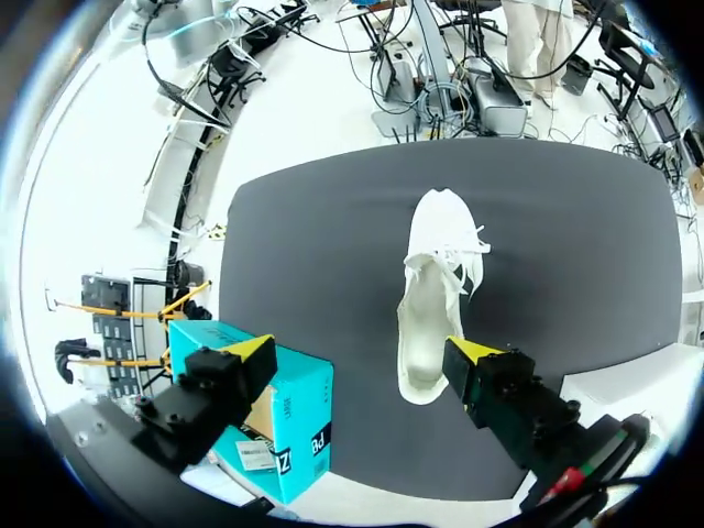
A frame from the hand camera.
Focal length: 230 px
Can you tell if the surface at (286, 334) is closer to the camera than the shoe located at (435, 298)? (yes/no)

No.

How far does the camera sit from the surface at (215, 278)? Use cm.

181.6 centimeters, roughly.

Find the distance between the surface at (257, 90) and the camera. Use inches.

Around 86.7 inches.

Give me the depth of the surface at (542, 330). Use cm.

Roughly 25.2 centimeters from the viewpoint.

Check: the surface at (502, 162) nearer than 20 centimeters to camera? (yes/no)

No.

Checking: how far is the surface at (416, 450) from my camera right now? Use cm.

That's 29.1 centimeters.

